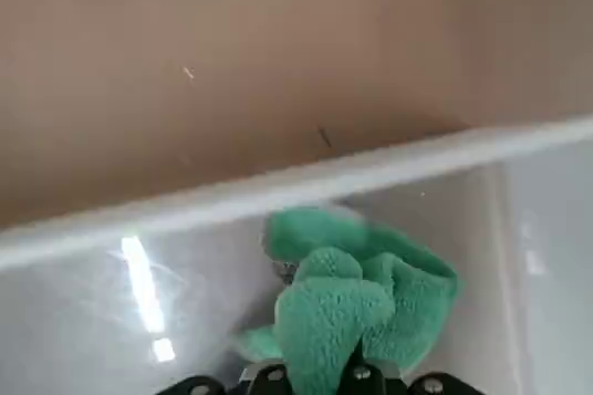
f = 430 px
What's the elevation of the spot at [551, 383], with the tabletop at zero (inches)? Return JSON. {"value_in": 0.0}
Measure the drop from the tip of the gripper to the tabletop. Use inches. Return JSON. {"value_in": 2.0}
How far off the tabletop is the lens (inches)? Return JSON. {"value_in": 7.6}
